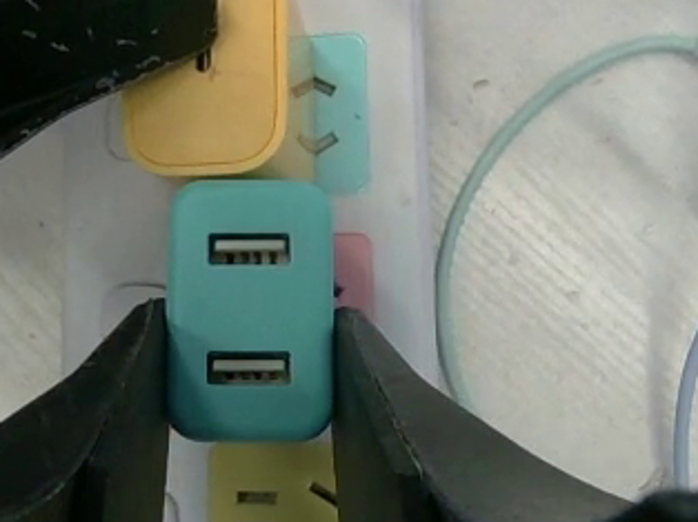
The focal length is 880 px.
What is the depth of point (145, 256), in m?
0.19
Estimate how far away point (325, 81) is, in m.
0.18
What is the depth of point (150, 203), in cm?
18.9
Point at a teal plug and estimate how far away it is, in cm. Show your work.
Position in the image: (245, 258)
Opposite edges: (250, 181), (250, 438)
Size in pixels = 438 - 181 = 257 px
Actual size: about 3.8 cm
Depth = focal length * actual size / size in pixels = 880 * 3.8 / 257 = 13.0 cm
